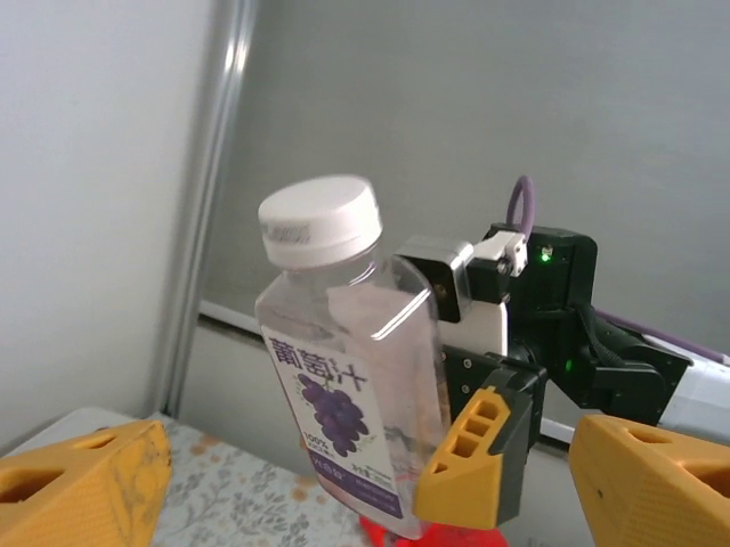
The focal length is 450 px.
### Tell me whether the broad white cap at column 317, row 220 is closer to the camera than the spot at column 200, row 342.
Yes.

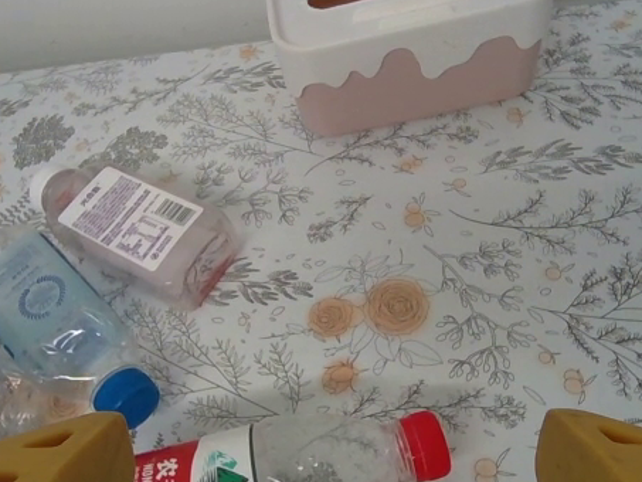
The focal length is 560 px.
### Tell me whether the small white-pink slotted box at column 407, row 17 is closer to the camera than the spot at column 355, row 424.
No.

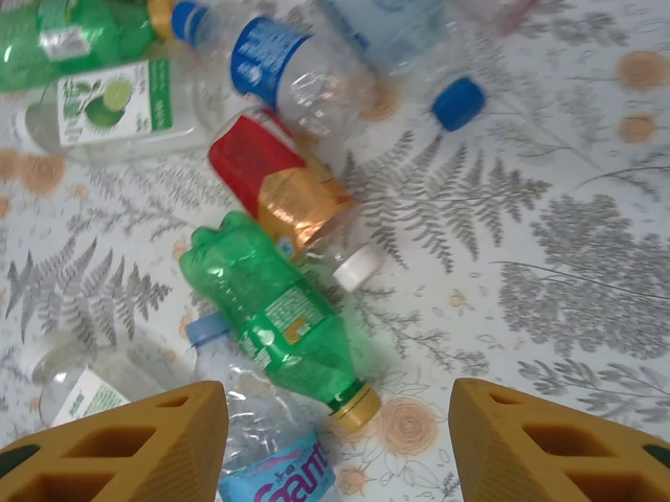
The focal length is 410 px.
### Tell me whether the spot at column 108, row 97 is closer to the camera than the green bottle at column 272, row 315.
No.

